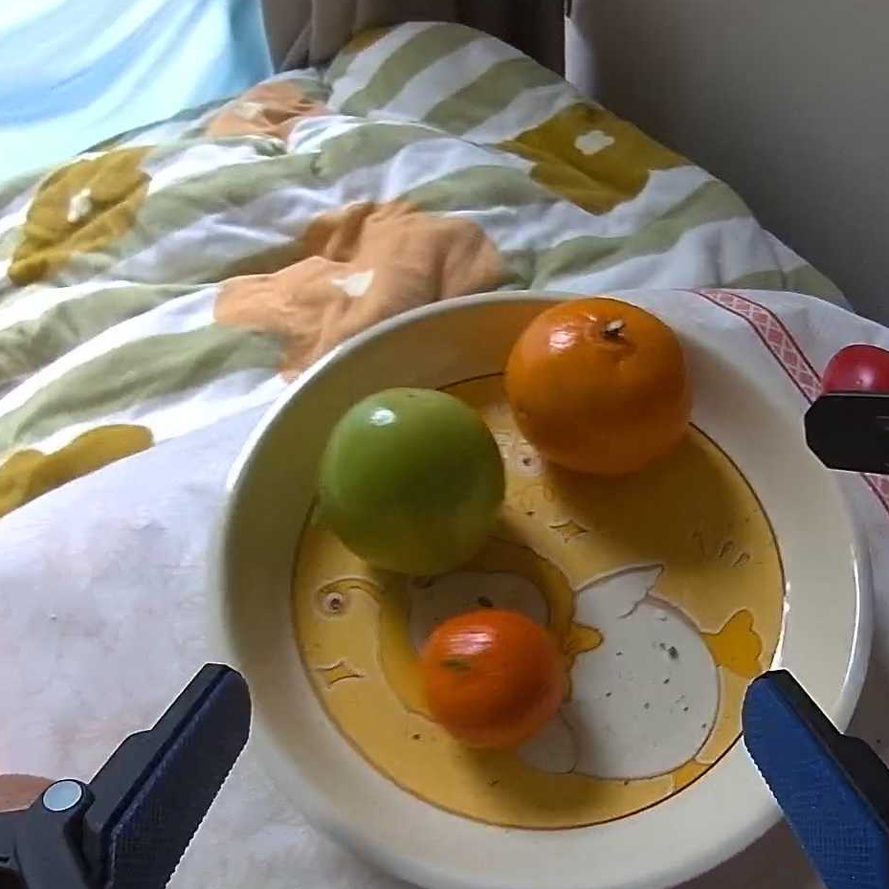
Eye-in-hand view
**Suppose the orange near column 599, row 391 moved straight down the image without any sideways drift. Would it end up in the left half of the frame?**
No.

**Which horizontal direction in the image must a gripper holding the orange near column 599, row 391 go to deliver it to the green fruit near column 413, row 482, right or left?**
Left.

